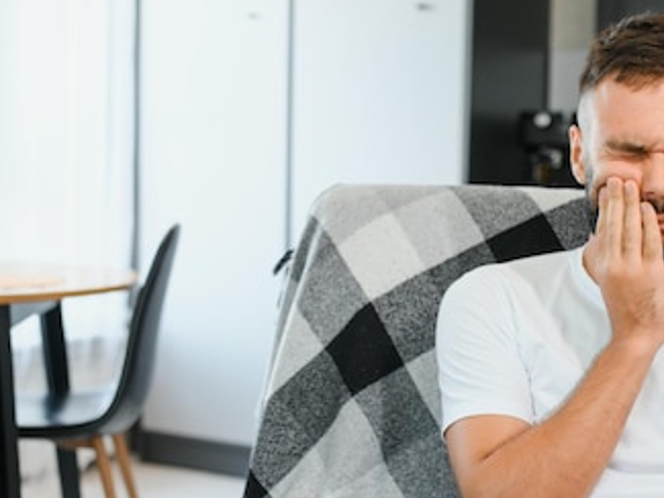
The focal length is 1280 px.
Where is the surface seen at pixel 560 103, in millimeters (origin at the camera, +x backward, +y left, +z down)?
(-4159, -746, -476)

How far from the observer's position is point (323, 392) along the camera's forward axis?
1.72 meters

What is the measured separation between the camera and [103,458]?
112 inches

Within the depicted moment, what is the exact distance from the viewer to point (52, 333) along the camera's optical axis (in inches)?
120

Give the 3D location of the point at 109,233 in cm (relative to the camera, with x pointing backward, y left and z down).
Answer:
(-423, 73, -5)

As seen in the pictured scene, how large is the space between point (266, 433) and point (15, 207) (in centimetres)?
241

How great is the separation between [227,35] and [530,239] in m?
2.50

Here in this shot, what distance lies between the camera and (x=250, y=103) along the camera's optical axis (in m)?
4.07

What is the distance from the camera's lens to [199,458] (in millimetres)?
4225

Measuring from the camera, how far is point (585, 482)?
4.58 ft

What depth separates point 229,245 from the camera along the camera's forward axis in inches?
162

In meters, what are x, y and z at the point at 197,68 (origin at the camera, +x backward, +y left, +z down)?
(-4.18, 0.43, -0.58)

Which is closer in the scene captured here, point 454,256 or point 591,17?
point 454,256

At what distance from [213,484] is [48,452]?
52 centimetres

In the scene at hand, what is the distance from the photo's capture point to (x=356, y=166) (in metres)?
3.89

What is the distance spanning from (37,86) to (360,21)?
3.31ft

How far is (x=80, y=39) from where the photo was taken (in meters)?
4.11

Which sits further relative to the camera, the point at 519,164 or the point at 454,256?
the point at 519,164

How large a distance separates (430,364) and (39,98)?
2.57m

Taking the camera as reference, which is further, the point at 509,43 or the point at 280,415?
the point at 509,43

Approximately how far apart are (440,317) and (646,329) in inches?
11.0
